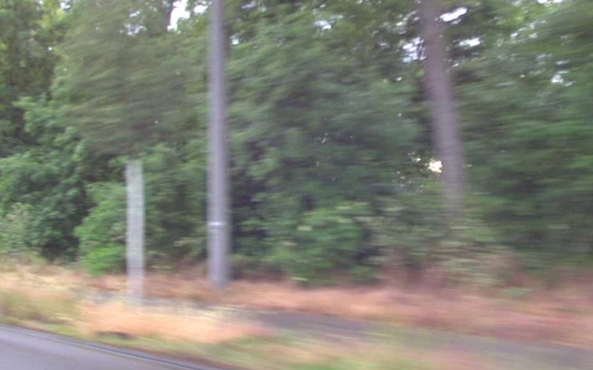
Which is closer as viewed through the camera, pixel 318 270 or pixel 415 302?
pixel 415 302

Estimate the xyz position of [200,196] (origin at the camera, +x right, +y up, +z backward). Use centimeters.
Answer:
(-301, -36, -1962)

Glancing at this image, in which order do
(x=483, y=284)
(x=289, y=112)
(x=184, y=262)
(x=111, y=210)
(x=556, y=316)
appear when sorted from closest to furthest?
(x=556, y=316), (x=483, y=284), (x=289, y=112), (x=184, y=262), (x=111, y=210)

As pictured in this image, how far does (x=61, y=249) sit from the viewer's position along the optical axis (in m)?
22.4

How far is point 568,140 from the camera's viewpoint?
510 inches

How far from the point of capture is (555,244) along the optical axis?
1228cm

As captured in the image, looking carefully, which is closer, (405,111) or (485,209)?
(485,209)

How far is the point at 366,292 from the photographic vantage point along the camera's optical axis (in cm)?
1265

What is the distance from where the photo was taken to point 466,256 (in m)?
11.6

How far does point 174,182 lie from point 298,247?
4.65 m

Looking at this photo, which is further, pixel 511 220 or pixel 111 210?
pixel 111 210

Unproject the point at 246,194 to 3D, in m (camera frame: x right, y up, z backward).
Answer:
(-1.50, -0.27, -18.49)

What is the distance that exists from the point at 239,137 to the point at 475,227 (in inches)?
260

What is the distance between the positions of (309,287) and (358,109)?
4096 millimetres

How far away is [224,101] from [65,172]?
37.5 feet

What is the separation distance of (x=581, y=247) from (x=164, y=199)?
10510 mm

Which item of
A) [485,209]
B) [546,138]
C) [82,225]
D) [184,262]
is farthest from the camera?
[82,225]

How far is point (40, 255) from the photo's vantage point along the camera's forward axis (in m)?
22.1

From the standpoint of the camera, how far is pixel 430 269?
12197 millimetres

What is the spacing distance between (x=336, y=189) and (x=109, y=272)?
718 centimetres

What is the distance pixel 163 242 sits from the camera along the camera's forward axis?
1775cm

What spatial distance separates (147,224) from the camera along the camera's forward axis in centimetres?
1756

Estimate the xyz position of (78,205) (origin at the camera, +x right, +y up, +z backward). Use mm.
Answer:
(-7959, -745, -22811)
